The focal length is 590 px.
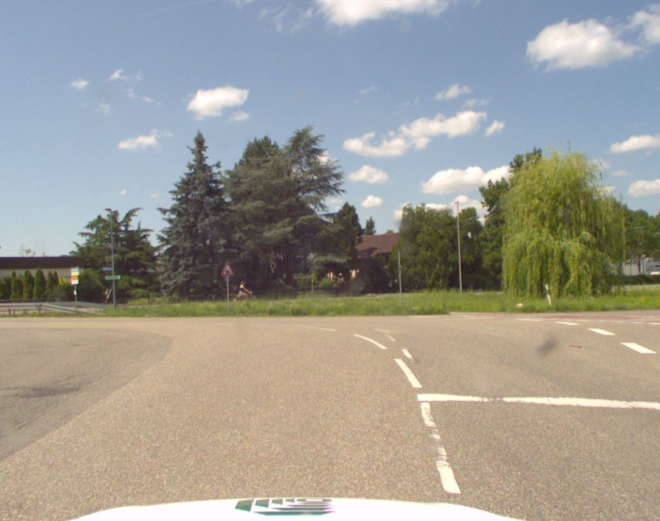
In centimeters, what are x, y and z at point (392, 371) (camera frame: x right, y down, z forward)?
(91, 169, 916)

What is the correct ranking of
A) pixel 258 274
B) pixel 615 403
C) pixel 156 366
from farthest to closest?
pixel 258 274
pixel 156 366
pixel 615 403

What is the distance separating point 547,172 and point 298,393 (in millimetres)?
33173

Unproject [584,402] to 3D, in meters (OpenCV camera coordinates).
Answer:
(2.92, 1.63, 7.15)

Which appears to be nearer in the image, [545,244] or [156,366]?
[156,366]

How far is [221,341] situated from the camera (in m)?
13.8

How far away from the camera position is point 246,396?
7351 millimetres

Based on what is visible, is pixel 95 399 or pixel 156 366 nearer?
pixel 95 399

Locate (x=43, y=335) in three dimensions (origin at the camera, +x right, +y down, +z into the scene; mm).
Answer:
(-8982, 2290, 17558)

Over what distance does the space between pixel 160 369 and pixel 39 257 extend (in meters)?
48.6

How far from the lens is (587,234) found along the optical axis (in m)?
35.3

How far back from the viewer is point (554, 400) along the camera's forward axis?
23.6 ft

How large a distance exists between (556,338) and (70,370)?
10.1 m

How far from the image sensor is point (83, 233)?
67334 millimetres

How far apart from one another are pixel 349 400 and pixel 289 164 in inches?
2125

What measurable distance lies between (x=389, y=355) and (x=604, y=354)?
3.76 m

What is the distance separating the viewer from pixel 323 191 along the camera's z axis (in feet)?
200

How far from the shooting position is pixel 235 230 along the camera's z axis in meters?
50.5

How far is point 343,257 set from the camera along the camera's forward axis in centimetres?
5563

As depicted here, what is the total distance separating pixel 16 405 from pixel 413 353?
697 centimetres

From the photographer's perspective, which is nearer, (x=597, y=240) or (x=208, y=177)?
(x=597, y=240)

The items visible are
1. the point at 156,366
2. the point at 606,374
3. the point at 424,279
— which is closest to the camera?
the point at 606,374

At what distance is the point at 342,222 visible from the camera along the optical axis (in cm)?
6815
